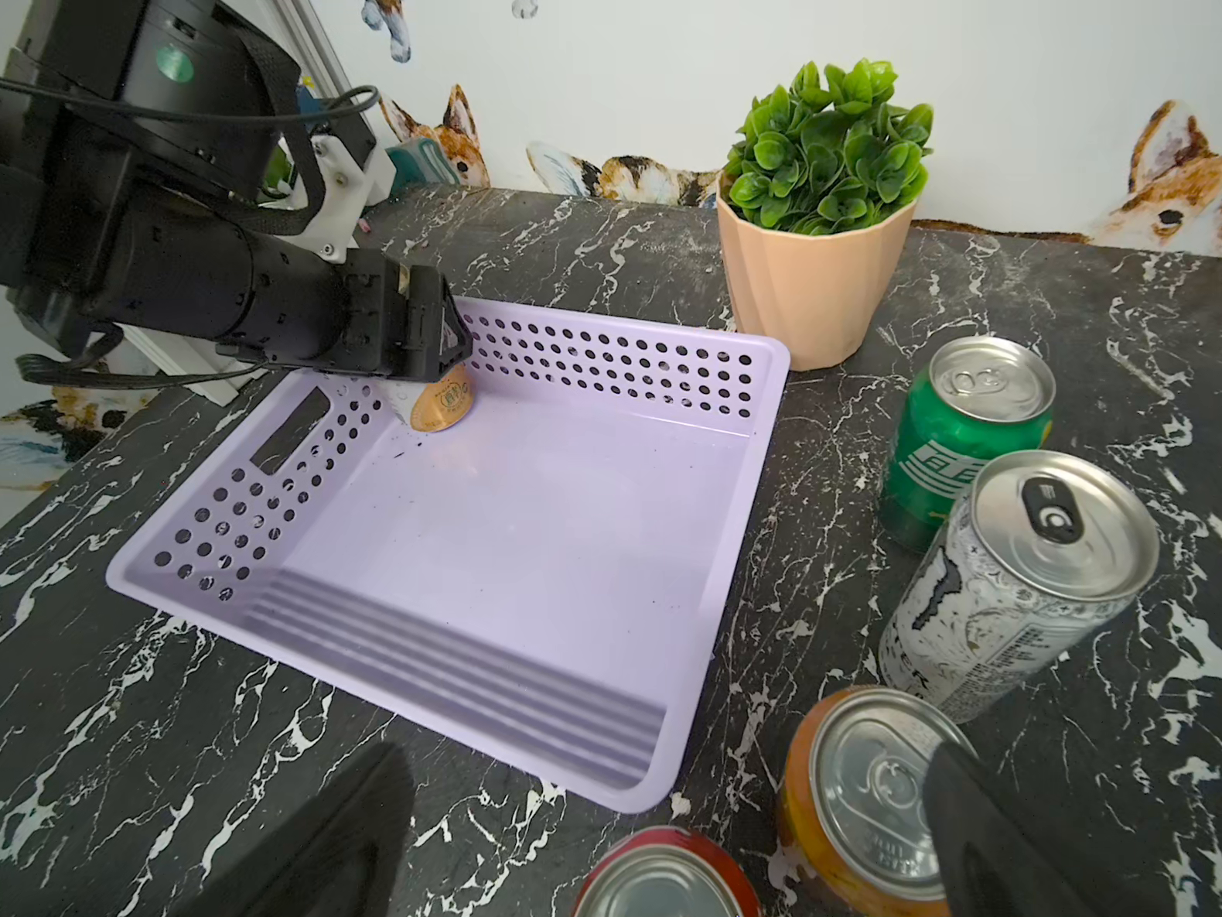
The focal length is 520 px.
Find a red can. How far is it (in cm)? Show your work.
Position in the image: (667, 878)
Edges: (587, 877), (746, 877)
Size in pixels = 746 − 587 = 159 px
Real size ≈ 5.0 cm
Distance from the camera = focal length × real size / size in pixels = 520 × 5.0 / 159 = 16.4 cm
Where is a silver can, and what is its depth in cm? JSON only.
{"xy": [1042, 556], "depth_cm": 16.8}
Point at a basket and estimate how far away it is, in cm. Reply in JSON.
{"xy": [486, 572], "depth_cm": 35.8}
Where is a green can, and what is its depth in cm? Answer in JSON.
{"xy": [981, 395], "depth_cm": 24.7}
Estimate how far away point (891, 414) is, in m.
0.39
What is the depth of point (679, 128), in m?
0.57
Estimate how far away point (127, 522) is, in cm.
42.7
